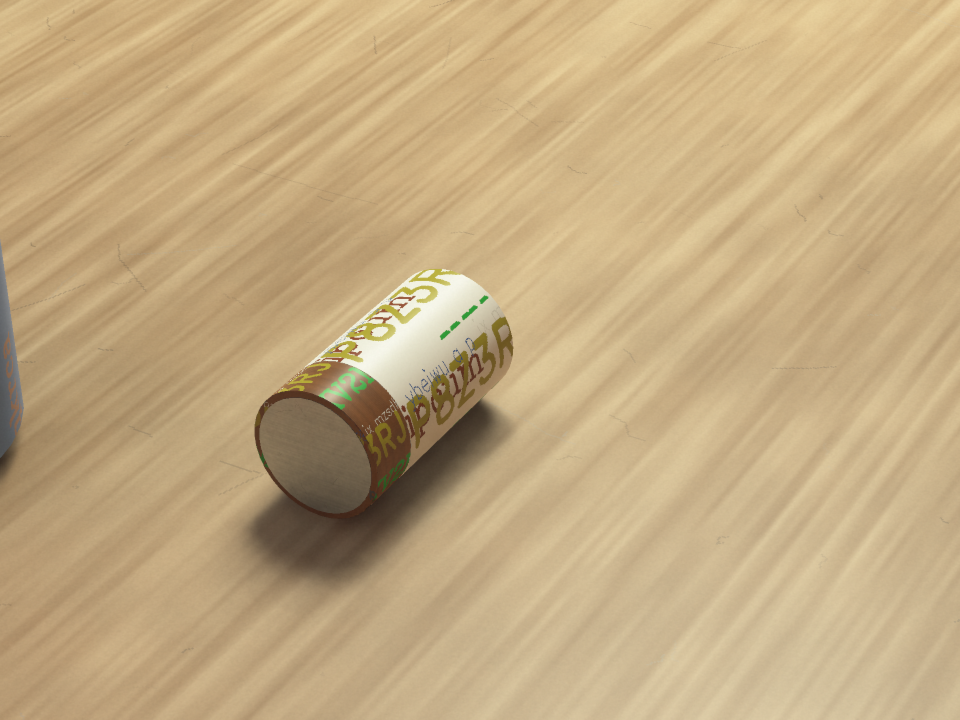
What would a ruler say the battery is, lengthwise in inches? A rough figure will do. Approximately 3 inches.
The battery — depth in inches? A rough figure will do. The battery sits about 22 inches away.
